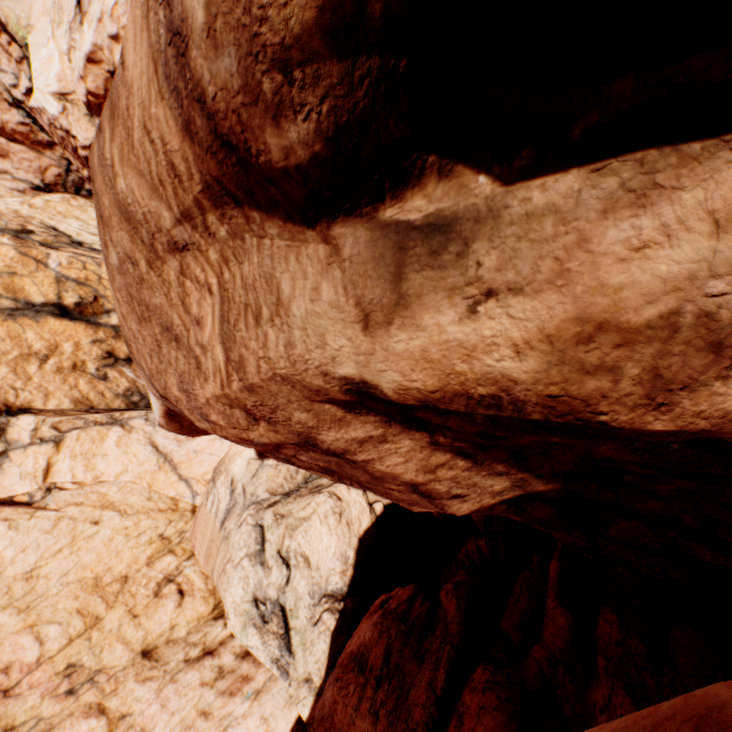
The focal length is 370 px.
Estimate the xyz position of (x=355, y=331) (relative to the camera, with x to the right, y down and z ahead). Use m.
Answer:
(-0.09, -0.30, 3.13)

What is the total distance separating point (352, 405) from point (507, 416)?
5.93 feet

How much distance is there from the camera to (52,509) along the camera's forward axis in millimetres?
16453

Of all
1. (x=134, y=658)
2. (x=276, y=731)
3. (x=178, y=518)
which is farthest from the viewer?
(x=178, y=518)

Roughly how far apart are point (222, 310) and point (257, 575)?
12.1 m

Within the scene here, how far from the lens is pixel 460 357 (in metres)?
2.75

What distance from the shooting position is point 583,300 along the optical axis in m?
2.18

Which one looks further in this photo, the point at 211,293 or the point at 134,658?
the point at 134,658

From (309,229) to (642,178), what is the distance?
233cm

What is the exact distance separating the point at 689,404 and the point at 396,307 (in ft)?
6.32

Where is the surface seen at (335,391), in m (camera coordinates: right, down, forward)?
(-0.31, 0.26, 3.76)

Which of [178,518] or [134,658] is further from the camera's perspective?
[178,518]

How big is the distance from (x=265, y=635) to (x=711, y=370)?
46.2 feet

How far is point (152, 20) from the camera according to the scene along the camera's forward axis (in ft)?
10.5

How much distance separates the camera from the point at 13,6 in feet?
77.0

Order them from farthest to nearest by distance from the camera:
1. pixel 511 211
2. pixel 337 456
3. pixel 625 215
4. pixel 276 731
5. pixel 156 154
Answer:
pixel 276 731 → pixel 337 456 → pixel 156 154 → pixel 511 211 → pixel 625 215

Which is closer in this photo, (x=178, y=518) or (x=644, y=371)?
(x=644, y=371)

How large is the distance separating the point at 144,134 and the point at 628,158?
407cm

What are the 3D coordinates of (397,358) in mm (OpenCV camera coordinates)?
(263, -62, 3061)

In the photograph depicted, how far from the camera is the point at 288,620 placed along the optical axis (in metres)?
12.6

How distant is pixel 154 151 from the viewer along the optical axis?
3.58 meters

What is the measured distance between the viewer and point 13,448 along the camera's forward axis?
58.1 ft

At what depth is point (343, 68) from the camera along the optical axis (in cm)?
215
